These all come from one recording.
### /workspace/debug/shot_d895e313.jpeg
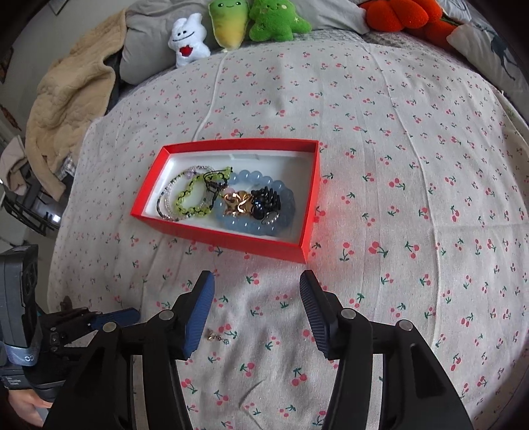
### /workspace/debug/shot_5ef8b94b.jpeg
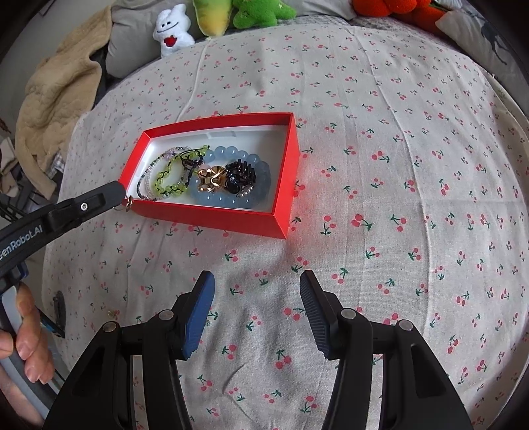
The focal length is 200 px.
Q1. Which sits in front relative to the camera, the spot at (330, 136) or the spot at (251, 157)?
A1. Looking at the spot at (330, 136) and the spot at (251, 157), what sits nearer the lens is the spot at (251, 157).

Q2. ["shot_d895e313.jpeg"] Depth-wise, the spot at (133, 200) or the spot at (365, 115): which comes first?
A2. Between the spot at (133, 200) and the spot at (365, 115), the one closer to the camera is the spot at (365, 115).

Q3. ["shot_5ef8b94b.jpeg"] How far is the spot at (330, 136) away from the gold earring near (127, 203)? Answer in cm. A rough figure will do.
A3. Measured in 3D, the distance from the spot at (330, 136) to the gold earring near (127, 203) is 22 centimetres.

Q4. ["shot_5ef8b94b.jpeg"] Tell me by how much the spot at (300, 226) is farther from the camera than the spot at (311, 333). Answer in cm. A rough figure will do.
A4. The spot at (300, 226) sits deeper in the scene than the spot at (311, 333), by 4 centimetres.

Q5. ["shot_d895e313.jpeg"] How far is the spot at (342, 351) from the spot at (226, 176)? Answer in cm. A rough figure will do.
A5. A straight line from the spot at (342, 351) to the spot at (226, 176) would be 16 centimetres long.

